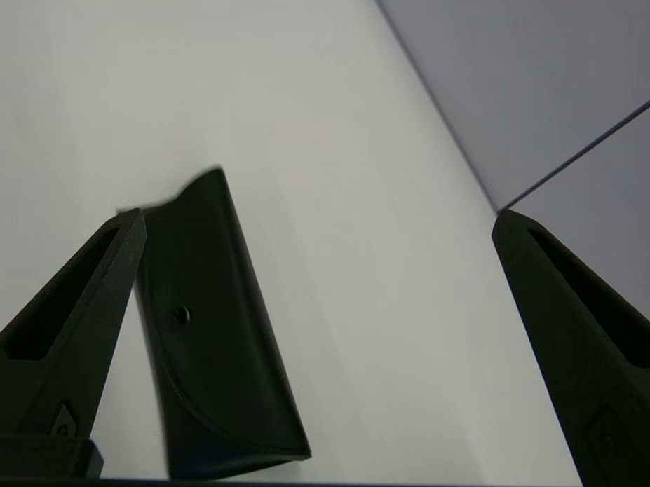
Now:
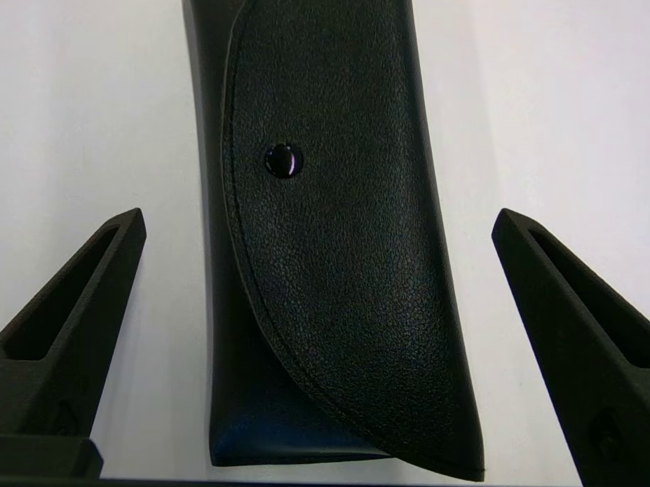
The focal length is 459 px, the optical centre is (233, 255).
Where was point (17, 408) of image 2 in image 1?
on the gripper
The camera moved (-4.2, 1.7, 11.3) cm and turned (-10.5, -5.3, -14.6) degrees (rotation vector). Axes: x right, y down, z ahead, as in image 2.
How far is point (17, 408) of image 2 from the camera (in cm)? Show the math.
Match in image 1: it moves with the camera, so can't triangulate
Depth by eye ≈ 6.9 cm
